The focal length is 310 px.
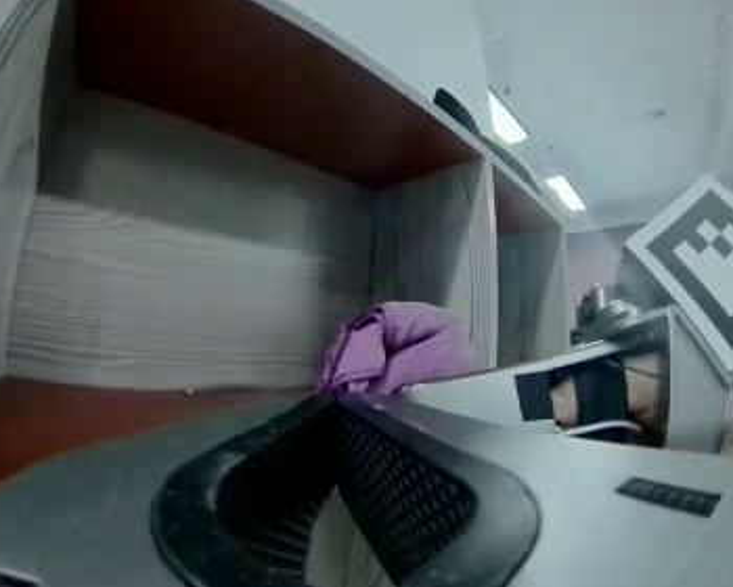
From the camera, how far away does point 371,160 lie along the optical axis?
0.875ft

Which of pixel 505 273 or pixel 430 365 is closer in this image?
pixel 430 365

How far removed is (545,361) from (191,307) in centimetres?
21.9

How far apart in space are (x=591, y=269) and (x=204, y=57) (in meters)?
5.242

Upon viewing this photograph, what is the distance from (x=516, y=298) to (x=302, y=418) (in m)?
0.451

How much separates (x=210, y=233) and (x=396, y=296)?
7.11 inches

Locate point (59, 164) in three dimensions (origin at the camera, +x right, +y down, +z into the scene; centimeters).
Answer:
(-20.4, -7.7, 14.2)

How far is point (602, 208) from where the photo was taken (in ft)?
12.604

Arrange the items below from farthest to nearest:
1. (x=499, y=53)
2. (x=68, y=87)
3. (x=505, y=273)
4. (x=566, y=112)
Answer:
(x=566, y=112)
(x=499, y=53)
(x=505, y=273)
(x=68, y=87)

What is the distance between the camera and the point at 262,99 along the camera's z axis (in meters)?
0.179

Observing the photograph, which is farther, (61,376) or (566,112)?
(566,112)

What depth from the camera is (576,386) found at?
4.70 inches

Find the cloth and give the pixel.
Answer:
(390, 344)

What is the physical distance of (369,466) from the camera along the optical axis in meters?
0.094

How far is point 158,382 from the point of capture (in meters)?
0.197

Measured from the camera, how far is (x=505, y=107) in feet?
5.991

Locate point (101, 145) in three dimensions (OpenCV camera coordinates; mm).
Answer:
(-185, -96, 159)

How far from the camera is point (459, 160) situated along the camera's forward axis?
0.842 ft
